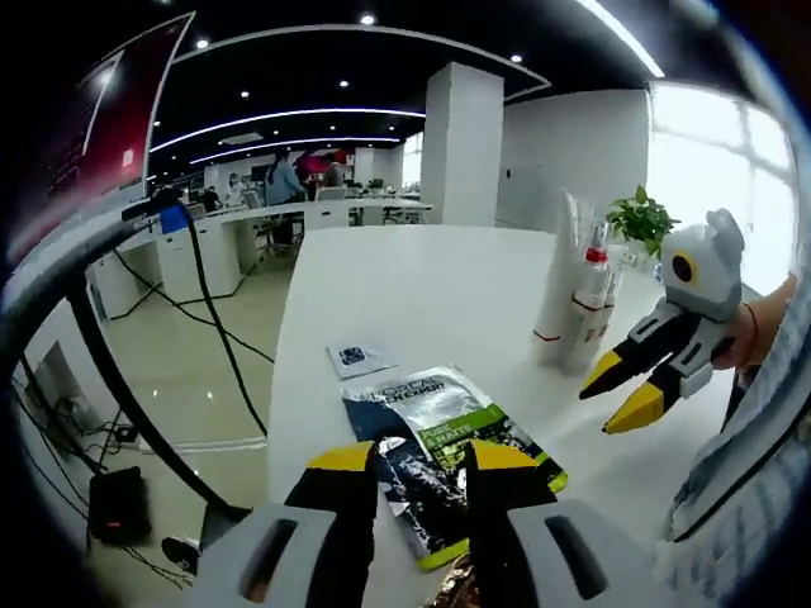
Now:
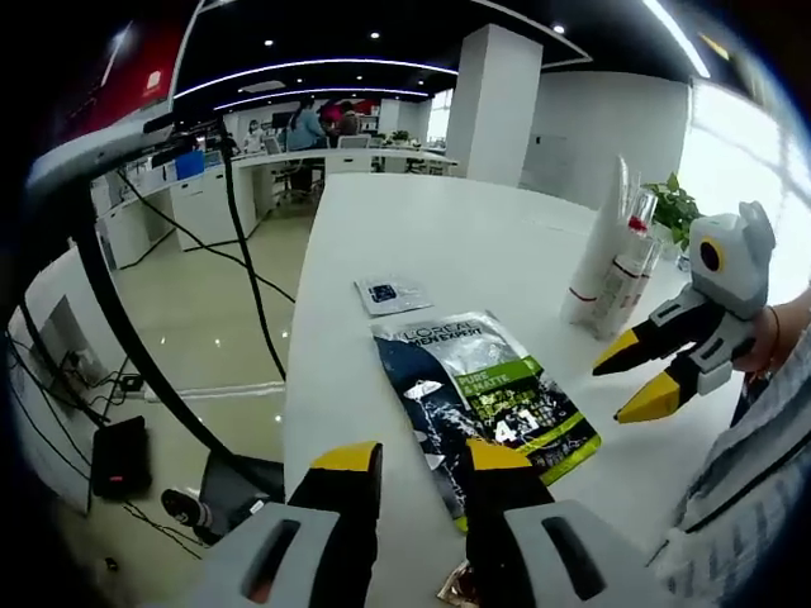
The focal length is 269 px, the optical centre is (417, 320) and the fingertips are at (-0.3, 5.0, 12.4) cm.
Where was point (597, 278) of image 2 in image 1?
[559, 316]
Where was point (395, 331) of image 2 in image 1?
[363, 392]
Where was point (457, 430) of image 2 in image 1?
[419, 480]
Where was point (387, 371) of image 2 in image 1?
[355, 430]
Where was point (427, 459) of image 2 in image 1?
[392, 506]
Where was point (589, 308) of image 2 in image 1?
[555, 347]
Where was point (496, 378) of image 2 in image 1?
[458, 428]
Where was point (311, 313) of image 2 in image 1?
[288, 376]
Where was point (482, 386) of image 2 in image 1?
[444, 438]
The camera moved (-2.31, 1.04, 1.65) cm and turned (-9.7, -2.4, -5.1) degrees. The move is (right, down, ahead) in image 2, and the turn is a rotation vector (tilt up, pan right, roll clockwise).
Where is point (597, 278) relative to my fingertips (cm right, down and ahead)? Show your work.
Match in image 1: (559, 316)
Lens distortion: too large to triangulate
Depth ≈ 21.7 cm
Right of the camera ≈ 17.6 cm
Down from the camera ≈ -4.2 cm
From the fingertips = (right, down, depth) - fingertips = (17.6, -4.2, 21.7) - (-0.3, 5.0, 12.4) = (17.9, -9.2, 9.3) cm
Between the fingers? no
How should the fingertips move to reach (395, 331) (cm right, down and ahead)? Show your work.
Match in image 1: (363, 392)
Lens distortion: too large to triangulate
Depth ≈ 21.5 cm
Right of the camera = (x - centre x) × depth / focal length = (395 - 417) × 21.5 / 269 = -1.8 cm
Down from the camera = (y - centre y) × depth / focal length = (331 - 320) × 21.5 / 269 = 0.9 cm
From the fingertips = (right, down, depth) - fingertips = (-1.8, 0.9, 21.5) - (-0.3, 5.0, 12.4) = (-1.5, -4.1, 9.1) cm
Between the fingers? no
